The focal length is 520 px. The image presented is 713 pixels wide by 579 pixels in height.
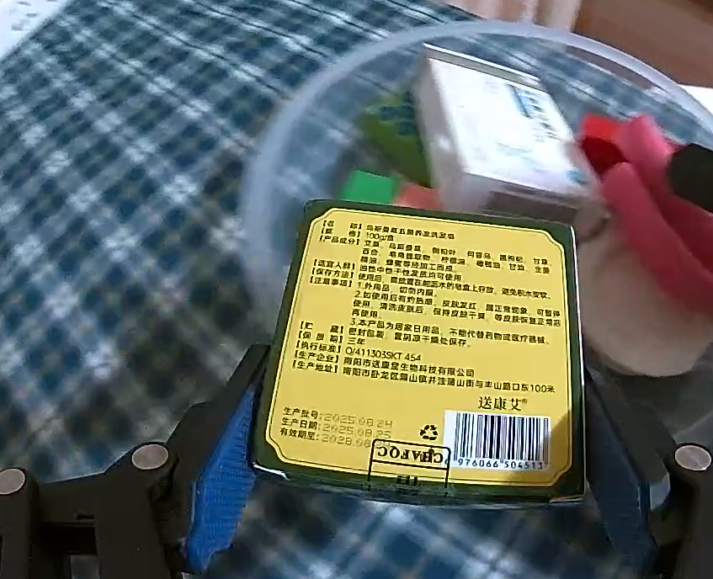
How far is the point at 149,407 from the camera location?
0.182 meters

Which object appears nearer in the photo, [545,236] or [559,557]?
[545,236]

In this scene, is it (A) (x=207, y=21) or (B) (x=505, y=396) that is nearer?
(B) (x=505, y=396)

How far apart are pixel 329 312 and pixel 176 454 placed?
43 millimetres

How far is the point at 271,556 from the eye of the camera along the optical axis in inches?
6.10

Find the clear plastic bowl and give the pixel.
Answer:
[706,125]

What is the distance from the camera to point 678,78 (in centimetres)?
138.9

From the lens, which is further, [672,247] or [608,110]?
[608,110]

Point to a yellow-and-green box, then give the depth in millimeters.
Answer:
(431, 350), 103 millimeters

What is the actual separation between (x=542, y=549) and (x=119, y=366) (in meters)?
0.167

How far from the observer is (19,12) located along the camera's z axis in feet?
1.002

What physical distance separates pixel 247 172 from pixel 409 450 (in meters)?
0.175

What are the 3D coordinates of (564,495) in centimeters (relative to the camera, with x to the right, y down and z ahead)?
(3.8, 4.1, 8.9)

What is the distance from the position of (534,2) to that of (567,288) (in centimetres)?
129.5

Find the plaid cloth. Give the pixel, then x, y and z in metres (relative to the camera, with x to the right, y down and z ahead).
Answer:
(39,169), at (-0.179, -0.059, 0.245)

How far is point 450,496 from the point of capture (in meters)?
0.092

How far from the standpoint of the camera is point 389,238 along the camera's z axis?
4.54 inches

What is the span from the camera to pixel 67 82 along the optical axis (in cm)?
28.5

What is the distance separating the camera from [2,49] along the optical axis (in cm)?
30.7

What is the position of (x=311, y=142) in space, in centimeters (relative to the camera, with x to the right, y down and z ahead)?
(-2.1, -6.5, 22.5)
